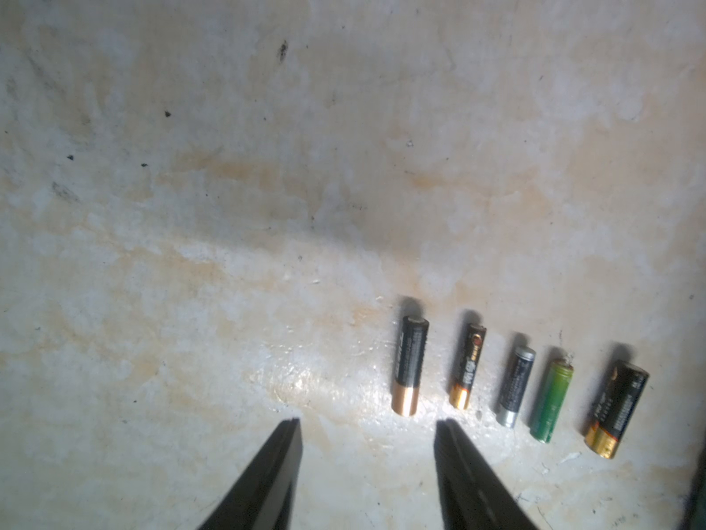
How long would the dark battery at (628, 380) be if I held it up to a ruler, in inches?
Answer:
1.9 in
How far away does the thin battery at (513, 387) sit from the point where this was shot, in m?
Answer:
0.158 m
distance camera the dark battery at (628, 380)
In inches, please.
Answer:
6.0 in
